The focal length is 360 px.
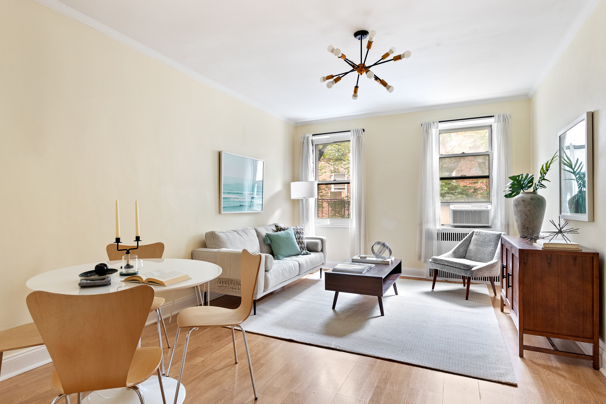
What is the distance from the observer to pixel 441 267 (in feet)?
15.6

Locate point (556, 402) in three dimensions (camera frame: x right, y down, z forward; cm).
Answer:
(146, 116, 221)

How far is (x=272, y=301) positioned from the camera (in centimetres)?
427

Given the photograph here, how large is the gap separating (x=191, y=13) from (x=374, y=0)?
1429 millimetres

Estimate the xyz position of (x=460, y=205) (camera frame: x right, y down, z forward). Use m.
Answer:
(2.34, 0.05, 5.63)

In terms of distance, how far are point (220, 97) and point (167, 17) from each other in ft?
5.64

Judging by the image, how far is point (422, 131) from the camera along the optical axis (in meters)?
5.76

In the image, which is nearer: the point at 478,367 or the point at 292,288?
the point at 478,367

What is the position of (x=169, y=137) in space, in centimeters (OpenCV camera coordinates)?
(-142, -68, 374)

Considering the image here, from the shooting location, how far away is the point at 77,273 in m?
1.96

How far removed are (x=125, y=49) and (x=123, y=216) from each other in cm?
154

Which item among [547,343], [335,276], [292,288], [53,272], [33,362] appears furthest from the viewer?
[292,288]

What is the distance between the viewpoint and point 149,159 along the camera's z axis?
137 inches

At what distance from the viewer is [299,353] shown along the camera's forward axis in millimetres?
2837

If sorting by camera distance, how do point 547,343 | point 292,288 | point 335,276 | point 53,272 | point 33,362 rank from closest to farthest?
point 53,272
point 33,362
point 547,343
point 335,276
point 292,288

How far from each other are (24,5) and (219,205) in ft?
8.85

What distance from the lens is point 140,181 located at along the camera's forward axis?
3.36m

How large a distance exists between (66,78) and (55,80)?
0.09m

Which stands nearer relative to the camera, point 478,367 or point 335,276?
point 478,367

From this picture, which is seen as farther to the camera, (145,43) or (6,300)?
(145,43)

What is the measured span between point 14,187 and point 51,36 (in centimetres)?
118

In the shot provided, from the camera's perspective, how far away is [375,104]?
563cm

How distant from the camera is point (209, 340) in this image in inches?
119
